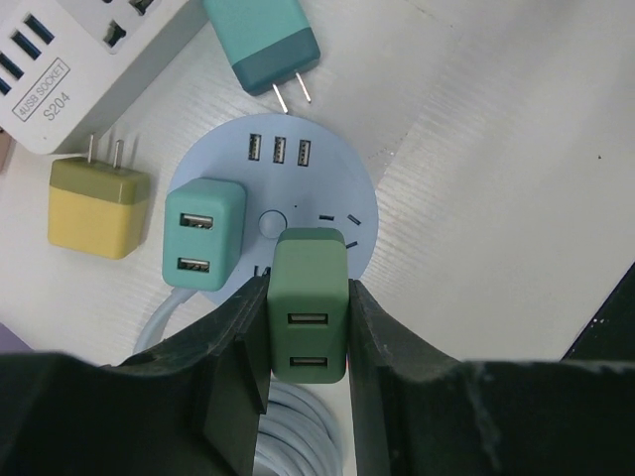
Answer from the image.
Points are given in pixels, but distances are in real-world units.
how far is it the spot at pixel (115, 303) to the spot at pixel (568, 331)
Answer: Close to 289 mm.
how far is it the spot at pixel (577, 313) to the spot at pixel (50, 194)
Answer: Close to 315 mm.
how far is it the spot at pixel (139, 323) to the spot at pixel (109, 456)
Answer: Close to 212 mm.
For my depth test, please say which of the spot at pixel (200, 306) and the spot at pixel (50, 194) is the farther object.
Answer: That's the spot at pixel (200, 306).
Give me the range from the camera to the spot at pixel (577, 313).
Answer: Around 251 mm.
